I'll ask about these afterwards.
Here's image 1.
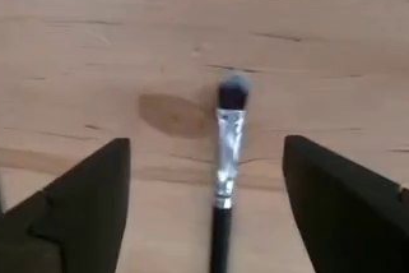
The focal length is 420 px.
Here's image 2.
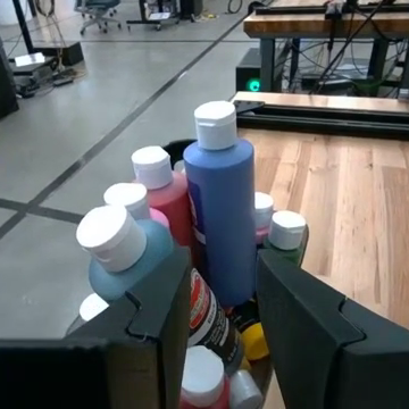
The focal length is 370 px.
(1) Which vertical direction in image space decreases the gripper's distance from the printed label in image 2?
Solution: down
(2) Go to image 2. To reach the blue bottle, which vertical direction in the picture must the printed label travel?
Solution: up
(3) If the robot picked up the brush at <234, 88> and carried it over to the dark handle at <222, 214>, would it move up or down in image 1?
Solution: down
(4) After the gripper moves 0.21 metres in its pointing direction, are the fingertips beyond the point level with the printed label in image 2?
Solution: yes
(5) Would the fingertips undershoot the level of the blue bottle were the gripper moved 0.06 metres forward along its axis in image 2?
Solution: yes
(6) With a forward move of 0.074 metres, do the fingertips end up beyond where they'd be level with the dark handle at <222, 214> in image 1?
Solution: yes
